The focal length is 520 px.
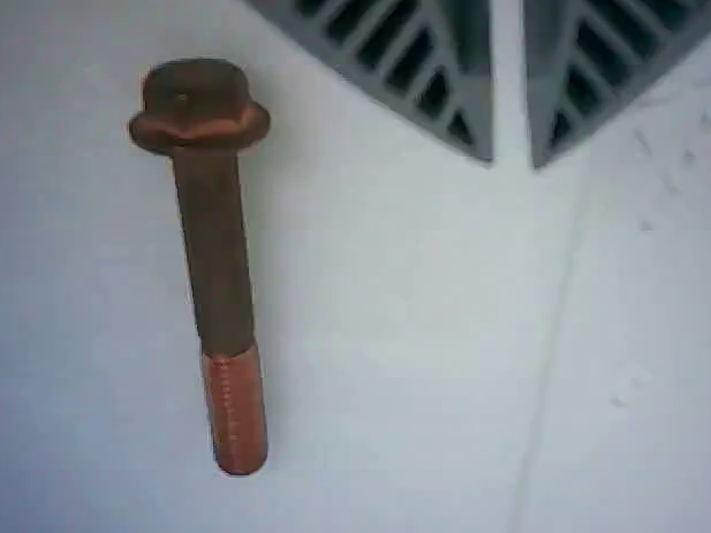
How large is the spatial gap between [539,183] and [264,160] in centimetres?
10.1

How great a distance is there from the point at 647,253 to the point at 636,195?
24 mm

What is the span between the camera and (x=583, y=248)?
197mm

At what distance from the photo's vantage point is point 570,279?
203mm

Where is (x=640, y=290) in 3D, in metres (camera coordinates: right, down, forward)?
(0.109, 0.009, 0.202)

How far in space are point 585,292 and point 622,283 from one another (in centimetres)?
1.3

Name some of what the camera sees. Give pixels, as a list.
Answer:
- bolt (211,267)

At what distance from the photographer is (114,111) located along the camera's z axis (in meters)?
0.193

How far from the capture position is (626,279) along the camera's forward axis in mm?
201

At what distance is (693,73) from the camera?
166mm

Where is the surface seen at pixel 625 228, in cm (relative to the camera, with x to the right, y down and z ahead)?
(9.8, -1.4, 19.2)

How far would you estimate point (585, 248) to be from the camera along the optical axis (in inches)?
7.76

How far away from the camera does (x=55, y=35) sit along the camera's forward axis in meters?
0.182

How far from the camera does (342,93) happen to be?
0.597ft

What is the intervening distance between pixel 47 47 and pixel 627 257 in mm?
224
